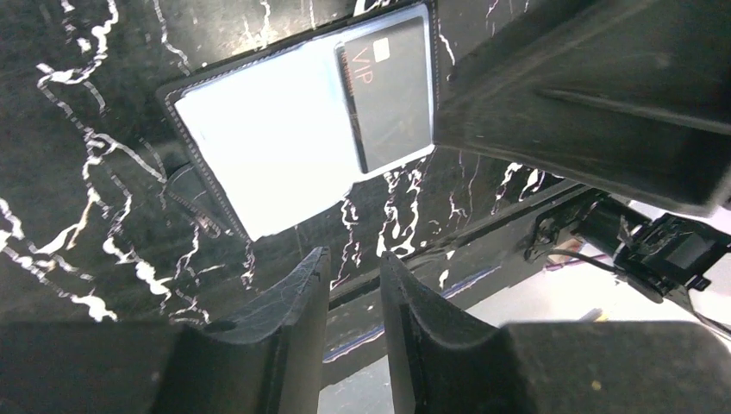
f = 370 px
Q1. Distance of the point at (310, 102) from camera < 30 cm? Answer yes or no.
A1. Yes.

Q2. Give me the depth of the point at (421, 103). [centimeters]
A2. Approx. 23.5 cm.

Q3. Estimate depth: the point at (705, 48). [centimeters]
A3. Approx. 9.3 cm.

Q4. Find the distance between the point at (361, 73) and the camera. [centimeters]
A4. Approx. 20.5 cm.

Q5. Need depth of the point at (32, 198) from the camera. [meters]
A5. Approx. 0.169 m.

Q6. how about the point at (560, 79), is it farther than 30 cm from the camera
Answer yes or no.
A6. No.

